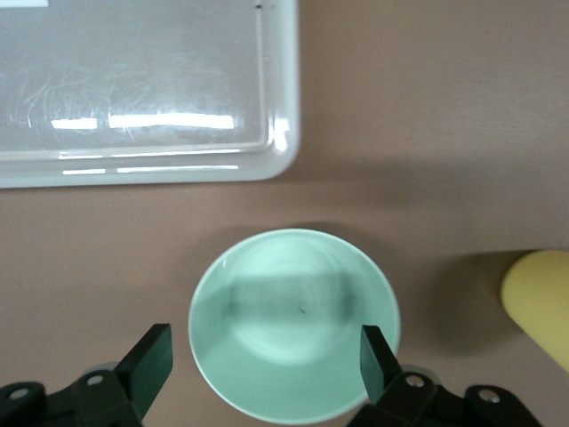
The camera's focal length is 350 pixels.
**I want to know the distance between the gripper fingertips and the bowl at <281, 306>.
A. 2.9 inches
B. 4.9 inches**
A.

